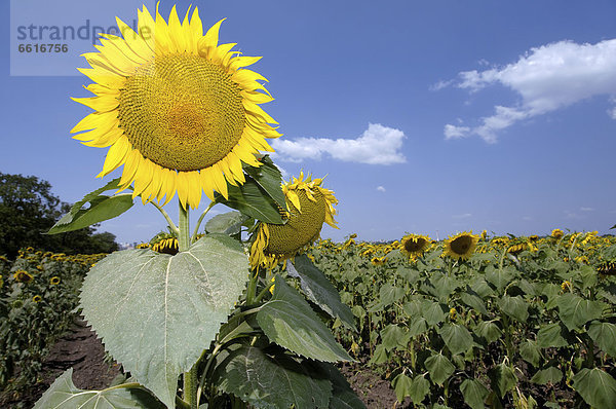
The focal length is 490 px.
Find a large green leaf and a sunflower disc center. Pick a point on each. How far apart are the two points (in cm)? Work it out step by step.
Large green leaf: pixel (298, 326), depth: about 68.0 cm
Sunflower disc center: pixel (182, 112), depth: about 62.3 cm
Offset across the image: about 31.8 cm
Depth offset = 68.0 - 62.3 = 5.7 cm
Total distance = sqrt(offset across the image^2 + depth offset^2) = sqrt(31.8^2 + 5.7^2) = 32.3 cm
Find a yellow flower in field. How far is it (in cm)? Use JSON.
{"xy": [174, 109], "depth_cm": 62.2}
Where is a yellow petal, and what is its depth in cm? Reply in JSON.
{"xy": [104, 77], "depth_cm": 63.1}
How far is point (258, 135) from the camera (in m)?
0.698
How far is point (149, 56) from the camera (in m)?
0.639
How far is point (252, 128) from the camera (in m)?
0.700
